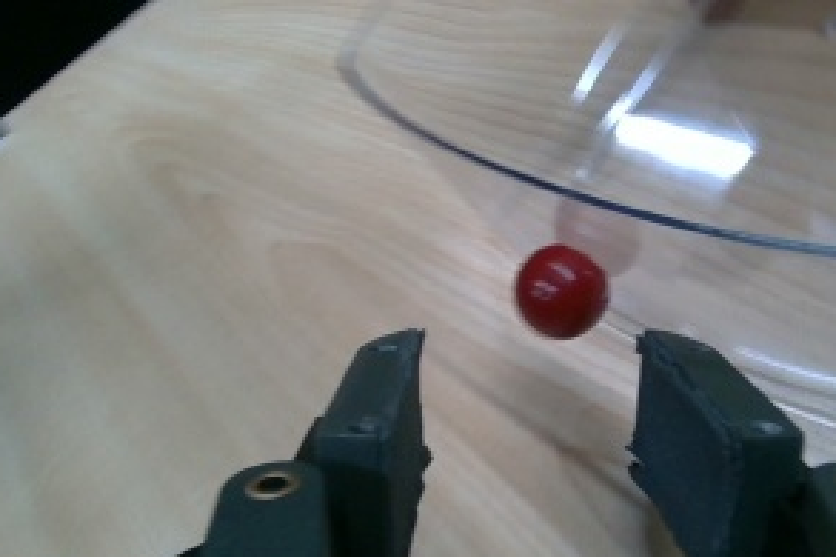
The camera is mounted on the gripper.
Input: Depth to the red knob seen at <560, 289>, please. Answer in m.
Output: 0.102 meters
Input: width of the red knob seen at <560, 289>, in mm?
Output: 16 millimeters
